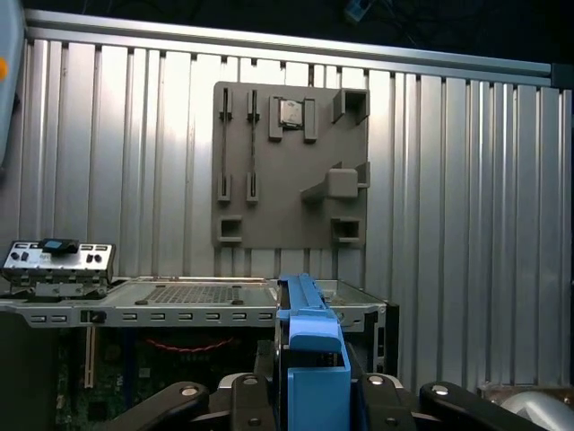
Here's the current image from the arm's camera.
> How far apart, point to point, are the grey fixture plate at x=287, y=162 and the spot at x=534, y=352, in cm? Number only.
46.7
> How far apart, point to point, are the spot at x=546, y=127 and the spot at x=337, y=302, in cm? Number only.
46.0
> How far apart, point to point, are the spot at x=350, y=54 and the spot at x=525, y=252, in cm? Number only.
39.3
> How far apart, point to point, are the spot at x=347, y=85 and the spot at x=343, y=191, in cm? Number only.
22.8
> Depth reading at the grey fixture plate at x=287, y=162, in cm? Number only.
47.3
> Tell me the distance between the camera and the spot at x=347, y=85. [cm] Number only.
49.8
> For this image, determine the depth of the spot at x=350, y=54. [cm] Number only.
49.8
